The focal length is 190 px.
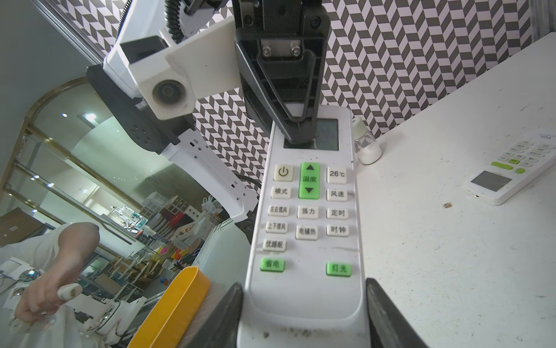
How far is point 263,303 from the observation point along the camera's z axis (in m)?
0.085

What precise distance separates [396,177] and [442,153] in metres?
0.095

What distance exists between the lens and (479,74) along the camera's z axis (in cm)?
53.2

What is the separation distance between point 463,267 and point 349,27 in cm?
55.2

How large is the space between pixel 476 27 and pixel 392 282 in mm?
624

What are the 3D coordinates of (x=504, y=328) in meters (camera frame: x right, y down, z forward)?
(0.208, 0.136, 0.191)

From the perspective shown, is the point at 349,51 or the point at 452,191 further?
the point at 349,51

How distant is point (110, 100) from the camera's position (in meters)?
0.288

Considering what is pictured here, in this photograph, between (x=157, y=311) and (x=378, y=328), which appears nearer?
(x=378, y=328)

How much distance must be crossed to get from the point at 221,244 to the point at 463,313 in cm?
73.3

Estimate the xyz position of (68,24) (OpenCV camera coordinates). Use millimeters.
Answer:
(-654, -425, 559)

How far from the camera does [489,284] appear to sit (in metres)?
0.221

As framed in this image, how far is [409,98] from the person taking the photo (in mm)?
582

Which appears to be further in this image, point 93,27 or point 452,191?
point 93,27

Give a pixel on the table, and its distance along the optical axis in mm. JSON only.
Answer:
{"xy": [451, 271], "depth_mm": 252}

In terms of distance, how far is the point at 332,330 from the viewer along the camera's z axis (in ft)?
0.262

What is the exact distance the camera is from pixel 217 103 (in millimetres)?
624

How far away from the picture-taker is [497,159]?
303mm
